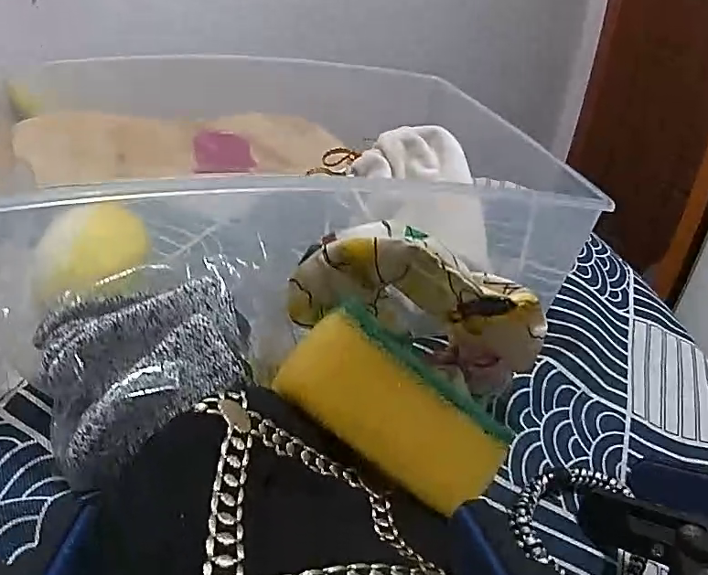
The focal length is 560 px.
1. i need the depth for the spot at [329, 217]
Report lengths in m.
0.173 m
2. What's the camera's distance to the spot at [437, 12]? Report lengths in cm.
174.1 cm
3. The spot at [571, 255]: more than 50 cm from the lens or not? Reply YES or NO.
NO
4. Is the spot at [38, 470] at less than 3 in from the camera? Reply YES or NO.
NO
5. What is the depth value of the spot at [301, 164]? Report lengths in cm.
33.2 cm
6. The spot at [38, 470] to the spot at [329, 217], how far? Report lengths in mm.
120 mm
